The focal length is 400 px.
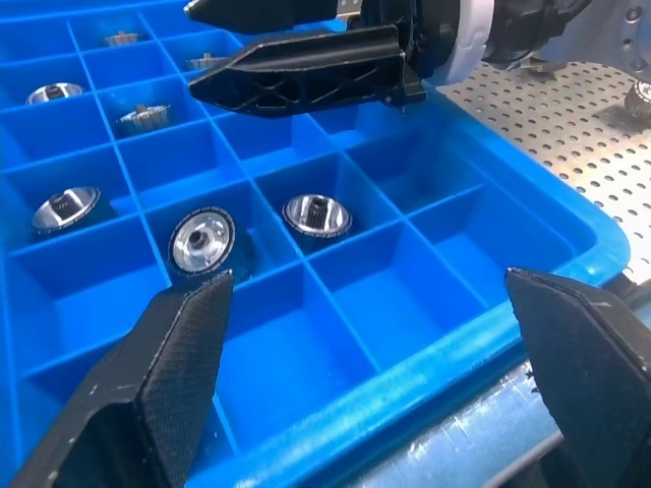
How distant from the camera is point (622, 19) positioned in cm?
17.6

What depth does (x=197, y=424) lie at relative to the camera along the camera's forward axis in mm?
77

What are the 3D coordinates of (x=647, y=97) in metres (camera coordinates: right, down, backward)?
(0.288, -0.135, -0.352)

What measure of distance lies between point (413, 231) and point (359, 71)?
0.246 ft

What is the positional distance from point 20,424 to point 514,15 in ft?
0.74

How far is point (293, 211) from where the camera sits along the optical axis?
212mm

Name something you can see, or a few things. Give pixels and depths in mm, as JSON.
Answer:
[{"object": "roller", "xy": [200, 241], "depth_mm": 192}]

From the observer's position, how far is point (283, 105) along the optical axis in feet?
0.54

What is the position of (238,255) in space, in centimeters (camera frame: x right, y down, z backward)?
(-4.2, 0.4, -19.2)

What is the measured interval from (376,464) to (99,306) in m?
0.14

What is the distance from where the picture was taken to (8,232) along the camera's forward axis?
17.2 centimetres

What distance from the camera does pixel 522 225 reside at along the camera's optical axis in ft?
0.64

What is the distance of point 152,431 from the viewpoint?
0.201 feet

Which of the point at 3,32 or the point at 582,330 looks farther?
the point at 3,32

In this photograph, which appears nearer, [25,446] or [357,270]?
[25,446]

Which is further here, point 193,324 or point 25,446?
point 25,446

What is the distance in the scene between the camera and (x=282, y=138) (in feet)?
0.86

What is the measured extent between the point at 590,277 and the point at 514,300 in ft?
0.25
